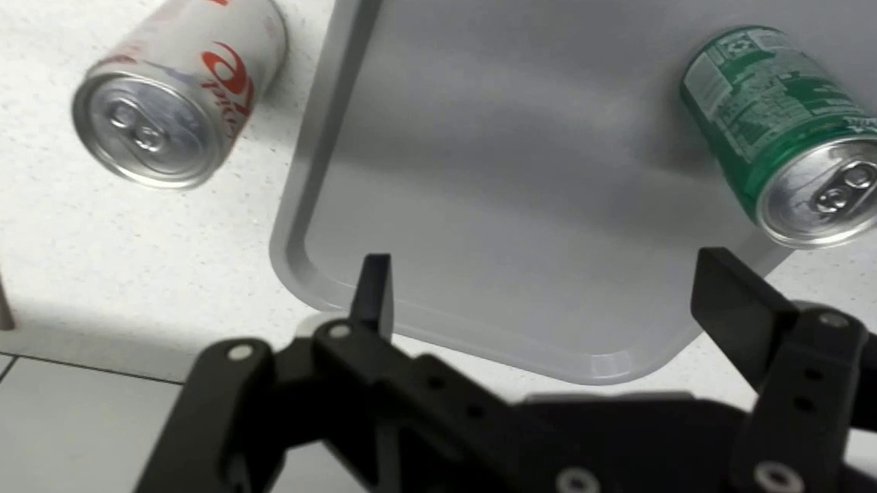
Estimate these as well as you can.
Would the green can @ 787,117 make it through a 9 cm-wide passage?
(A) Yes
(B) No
A
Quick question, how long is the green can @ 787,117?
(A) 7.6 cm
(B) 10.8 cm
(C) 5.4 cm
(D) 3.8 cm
B
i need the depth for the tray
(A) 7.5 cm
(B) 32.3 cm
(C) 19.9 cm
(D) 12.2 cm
B
